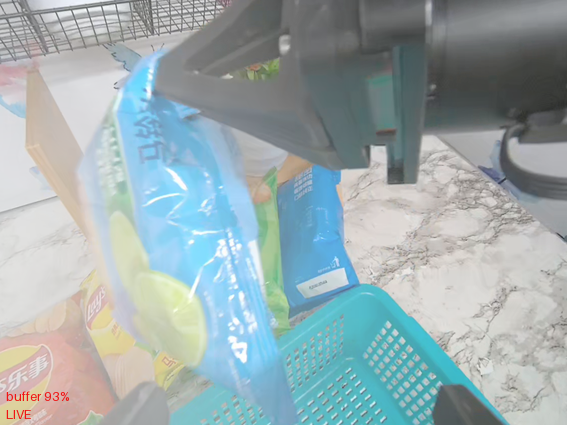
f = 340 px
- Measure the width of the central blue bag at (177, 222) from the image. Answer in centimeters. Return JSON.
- {"value_cm": 6.8}
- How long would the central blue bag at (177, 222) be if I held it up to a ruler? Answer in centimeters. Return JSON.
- {"value_cm": 12.1}
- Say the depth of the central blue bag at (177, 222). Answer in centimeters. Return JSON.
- {"value_cm": 13.2}
